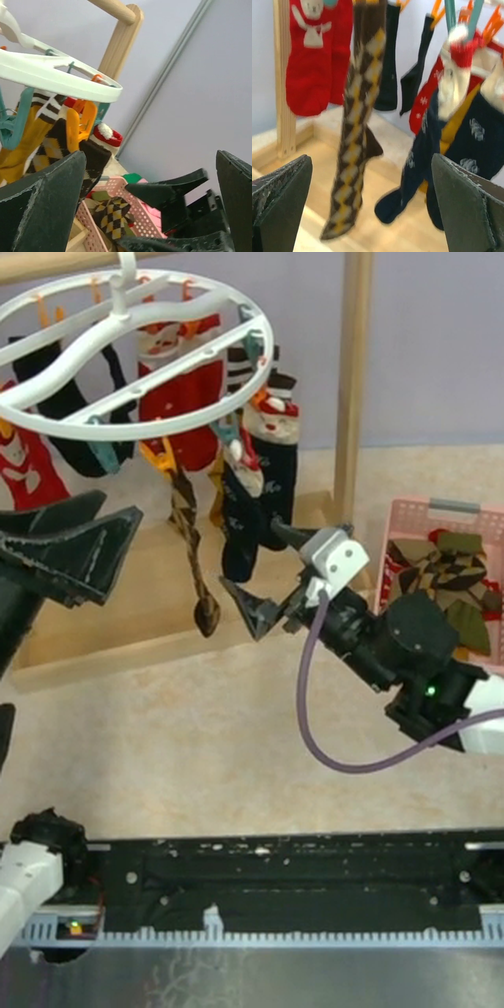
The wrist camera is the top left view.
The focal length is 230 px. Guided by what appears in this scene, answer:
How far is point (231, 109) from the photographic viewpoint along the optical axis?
842 millimetres

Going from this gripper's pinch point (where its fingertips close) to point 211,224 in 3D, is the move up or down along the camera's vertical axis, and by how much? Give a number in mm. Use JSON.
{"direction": "down", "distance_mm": 105}

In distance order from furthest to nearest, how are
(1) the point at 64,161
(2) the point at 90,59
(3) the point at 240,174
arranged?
1. (2) the point at 90,59
2. (1) the point at 64,161
3. (3) the point at 240,174

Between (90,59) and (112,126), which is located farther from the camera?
(112,126)

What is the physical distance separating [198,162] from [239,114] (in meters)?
0.26

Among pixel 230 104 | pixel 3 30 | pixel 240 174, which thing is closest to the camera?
pixel 240 174

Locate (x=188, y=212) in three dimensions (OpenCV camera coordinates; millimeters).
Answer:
(92, 127, 324)

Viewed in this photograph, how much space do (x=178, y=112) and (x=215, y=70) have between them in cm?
23.8

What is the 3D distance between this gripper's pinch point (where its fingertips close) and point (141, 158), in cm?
97.2

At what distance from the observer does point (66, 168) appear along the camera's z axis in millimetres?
120

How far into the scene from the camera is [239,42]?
830 mm

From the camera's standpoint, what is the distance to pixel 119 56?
48.1 centimetres

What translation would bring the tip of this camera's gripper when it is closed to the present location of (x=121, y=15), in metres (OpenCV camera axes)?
(-0.023, -0.224, 0.274)

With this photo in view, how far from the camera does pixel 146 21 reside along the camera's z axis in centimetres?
80.8

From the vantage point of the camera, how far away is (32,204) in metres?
0.09

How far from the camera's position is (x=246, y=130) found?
0.80 m

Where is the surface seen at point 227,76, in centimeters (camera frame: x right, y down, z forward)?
(40.1, -19.4, 85.7)

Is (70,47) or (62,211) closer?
(62,211)

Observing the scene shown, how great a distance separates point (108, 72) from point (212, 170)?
0.62m

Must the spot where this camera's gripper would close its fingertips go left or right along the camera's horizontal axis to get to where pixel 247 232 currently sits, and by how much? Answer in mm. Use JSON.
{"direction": "right", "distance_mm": 38}

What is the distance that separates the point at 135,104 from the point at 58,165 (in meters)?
0.96

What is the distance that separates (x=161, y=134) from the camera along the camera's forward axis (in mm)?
1041

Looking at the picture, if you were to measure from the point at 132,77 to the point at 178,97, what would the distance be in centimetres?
22.8

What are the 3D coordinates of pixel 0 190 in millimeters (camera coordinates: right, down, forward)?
(-45, 23, 87)

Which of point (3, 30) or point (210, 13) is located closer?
point (3, 30)

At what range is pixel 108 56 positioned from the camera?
0.49 m

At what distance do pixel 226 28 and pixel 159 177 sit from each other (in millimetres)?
698
